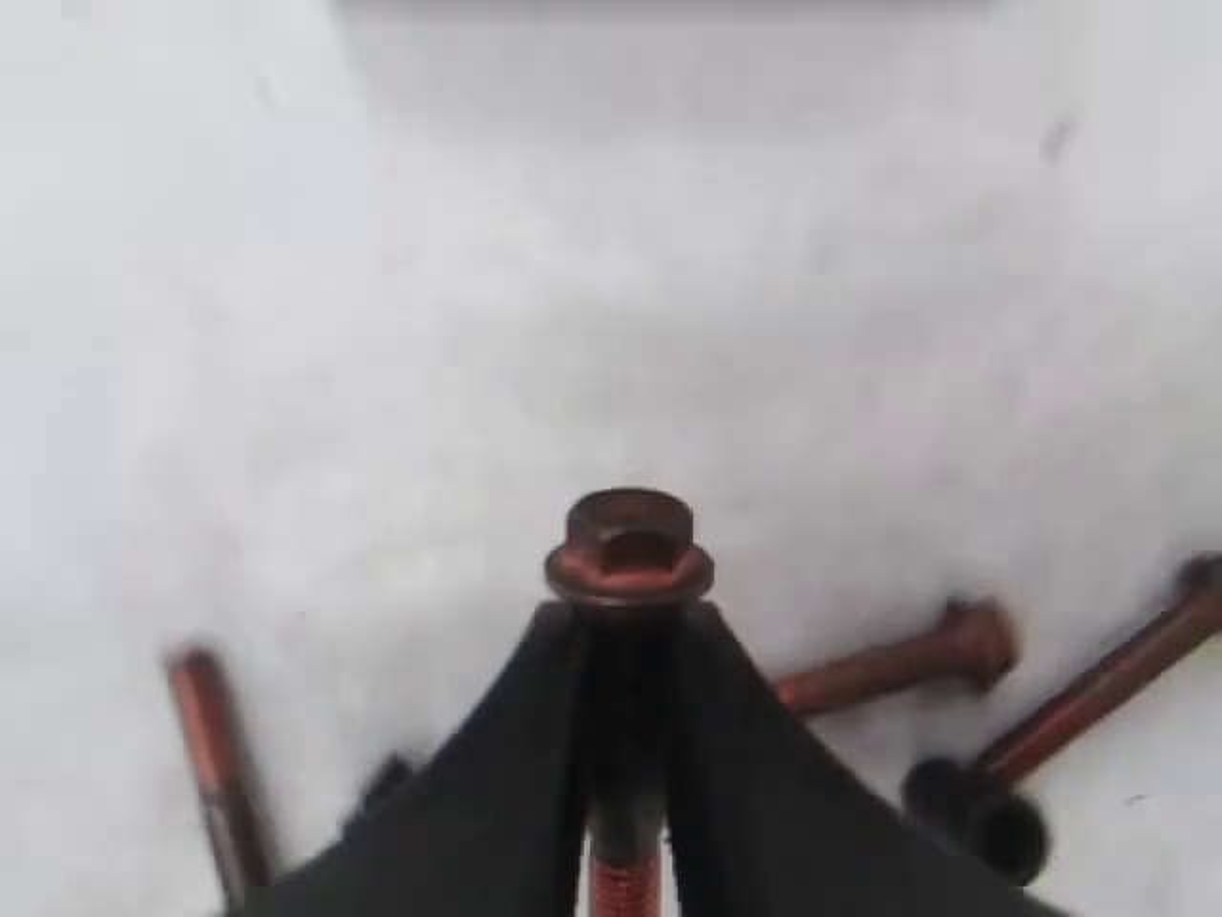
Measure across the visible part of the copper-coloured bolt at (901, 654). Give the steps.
Actual span ≈ 4.5 cm
Opposite edges: (809, 668), (1015, 638)
Span in pixels = √((1015 - 809)² + (668 - 638)²) = 208 px
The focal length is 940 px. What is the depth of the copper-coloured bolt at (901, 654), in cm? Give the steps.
Distance = focal length · actual span / span in pixels = 940 · 4.5 / 208 = 20.3 cm
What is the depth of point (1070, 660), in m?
0.216
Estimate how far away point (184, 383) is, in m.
0.202
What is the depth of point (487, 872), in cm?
6.3
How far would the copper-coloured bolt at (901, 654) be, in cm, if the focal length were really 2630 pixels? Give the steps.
Distance = focal length · actual span / span in pixels = 2630 · 4.5 / 208 = 56.9 cm
